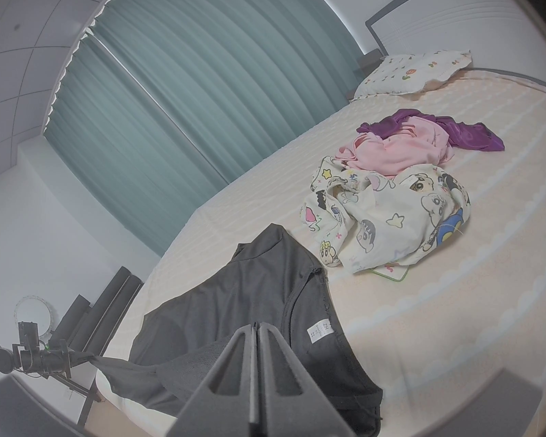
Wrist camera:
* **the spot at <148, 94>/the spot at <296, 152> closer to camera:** spot at <296, 152>
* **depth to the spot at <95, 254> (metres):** 1.53
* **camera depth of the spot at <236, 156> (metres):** 1.60
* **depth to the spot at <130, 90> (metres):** 1.17
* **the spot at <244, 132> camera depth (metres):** 1.49
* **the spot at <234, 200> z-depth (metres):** 0.90
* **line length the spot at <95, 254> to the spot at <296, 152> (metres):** 2.53
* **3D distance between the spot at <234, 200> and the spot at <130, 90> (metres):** 1.65
